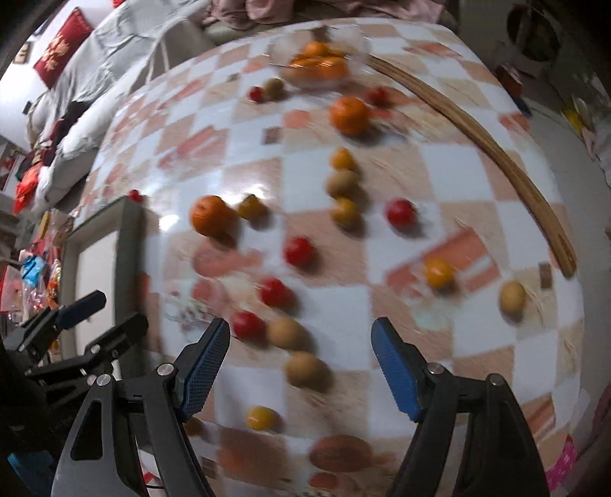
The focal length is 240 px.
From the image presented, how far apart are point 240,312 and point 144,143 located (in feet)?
1.07

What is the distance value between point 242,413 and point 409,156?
0.27m

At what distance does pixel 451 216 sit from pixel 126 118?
0.61 metres

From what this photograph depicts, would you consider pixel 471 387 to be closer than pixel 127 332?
Yes

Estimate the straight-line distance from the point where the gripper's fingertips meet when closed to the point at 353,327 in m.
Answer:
0.05

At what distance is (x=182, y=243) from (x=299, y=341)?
0.15 metres

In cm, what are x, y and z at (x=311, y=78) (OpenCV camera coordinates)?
(1.2, -19.7, 19.7)

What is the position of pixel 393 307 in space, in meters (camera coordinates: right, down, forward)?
(0.068, 0.034, 0.159)

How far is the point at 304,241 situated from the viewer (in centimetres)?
16.9

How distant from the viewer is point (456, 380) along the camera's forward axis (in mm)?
62

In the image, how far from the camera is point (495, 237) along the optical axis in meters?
0.15

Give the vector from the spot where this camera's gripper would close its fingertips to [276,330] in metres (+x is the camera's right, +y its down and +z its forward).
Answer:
(-0.017, 0.011, 0.026)

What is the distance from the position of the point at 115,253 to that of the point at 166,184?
10.4cm

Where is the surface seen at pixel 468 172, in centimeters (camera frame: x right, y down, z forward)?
(15.6, -8.2, 16.4)

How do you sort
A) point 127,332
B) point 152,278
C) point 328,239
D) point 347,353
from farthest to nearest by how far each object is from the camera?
1. point 152,278
2. point 328,239
3. point 347,353
4. point 127,332

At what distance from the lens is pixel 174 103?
0.965 ft

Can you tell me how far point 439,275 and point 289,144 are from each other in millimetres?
178

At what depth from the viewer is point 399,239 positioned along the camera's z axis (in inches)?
6.66

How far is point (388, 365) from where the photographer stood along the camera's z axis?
89 millimetres

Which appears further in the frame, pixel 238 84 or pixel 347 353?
pixel 238 84

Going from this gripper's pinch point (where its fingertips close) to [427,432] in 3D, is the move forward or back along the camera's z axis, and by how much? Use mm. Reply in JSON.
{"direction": "back", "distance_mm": 85}

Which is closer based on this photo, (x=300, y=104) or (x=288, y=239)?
(x=288, y=239)

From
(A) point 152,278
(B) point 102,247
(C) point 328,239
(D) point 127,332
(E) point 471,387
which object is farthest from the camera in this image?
(B) point 102,247

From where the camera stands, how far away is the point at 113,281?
18.4 cm

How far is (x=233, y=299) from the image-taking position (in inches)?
7.45

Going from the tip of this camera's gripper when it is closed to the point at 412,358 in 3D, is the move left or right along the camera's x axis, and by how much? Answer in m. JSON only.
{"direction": "right", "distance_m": 0.042}

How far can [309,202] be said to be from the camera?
0.19 m
